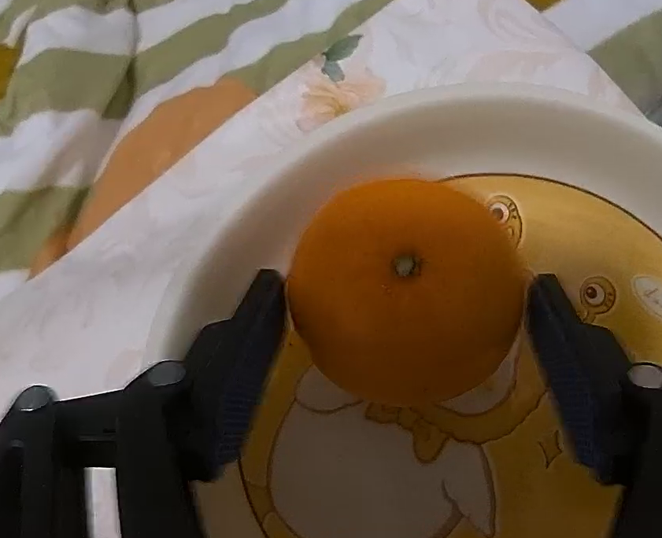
- depth from camera for the surface at (x=510, y=263)
Give it in centimeters.
- 10.2 centimetres
- What is the distance between the camera and the surface at (x=562, y=193)? Give it in centimeters.
- 14.7 centimetres
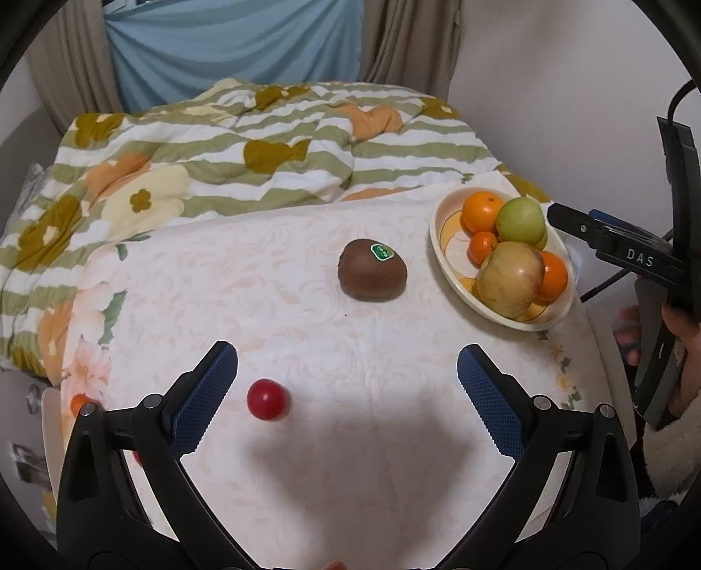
- depth from camera for the surface at (x=365, y=411)
Give it in centimeters.
- 19.6 centimetres
- What is the distance between the camera and the surface at (x=135, y=181)? Give it in centimeters.
- 52.8 centimetres
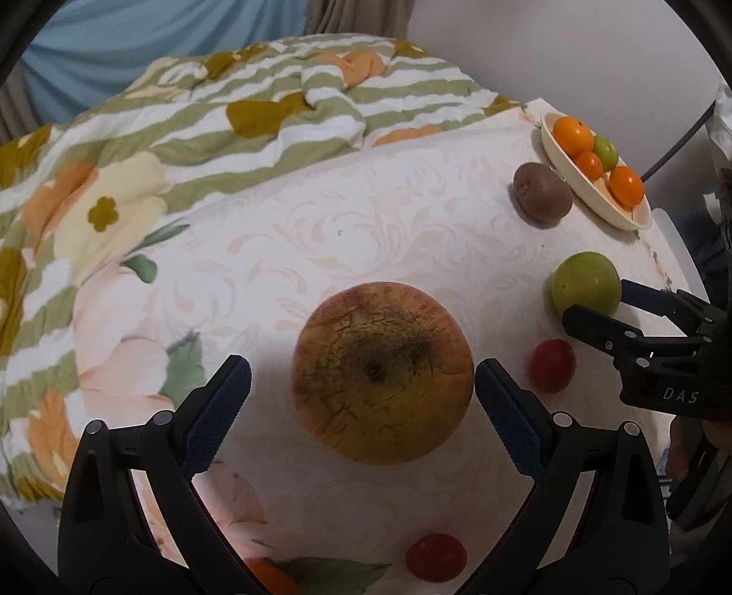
- depth from camera for the surface at (x=297, y=137)
Give it in centimeters.
- 39.5 centimetres
- What is the distance between the camera and the surface at (x=236, y=130)? Give it in centimeters.
- 42.6 centimetres
